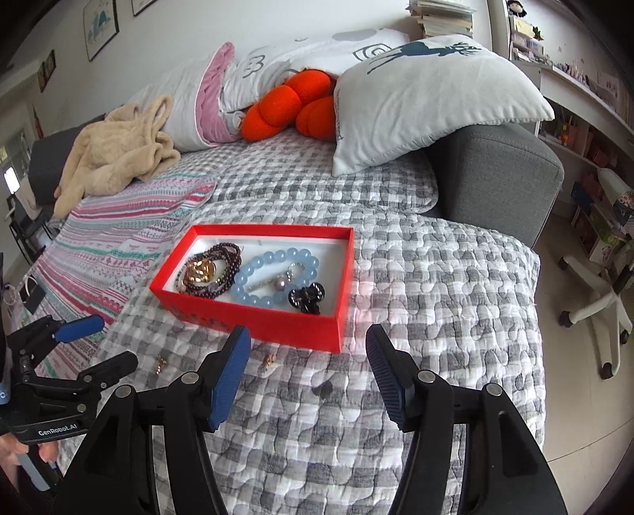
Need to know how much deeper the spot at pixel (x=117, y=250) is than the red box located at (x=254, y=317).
roughly 0.249 m
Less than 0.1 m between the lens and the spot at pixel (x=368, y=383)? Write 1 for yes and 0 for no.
0
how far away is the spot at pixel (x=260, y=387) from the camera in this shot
roughly 0.179 m
